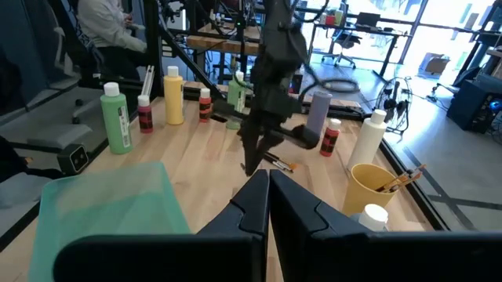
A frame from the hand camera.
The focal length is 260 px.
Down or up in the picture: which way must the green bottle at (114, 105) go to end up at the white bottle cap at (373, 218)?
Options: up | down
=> down
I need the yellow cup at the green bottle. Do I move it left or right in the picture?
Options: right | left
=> left
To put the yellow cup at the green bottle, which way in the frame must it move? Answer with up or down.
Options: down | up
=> up
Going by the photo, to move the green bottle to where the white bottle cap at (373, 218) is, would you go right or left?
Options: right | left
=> right
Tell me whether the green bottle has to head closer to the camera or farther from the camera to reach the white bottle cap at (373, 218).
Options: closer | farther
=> closer
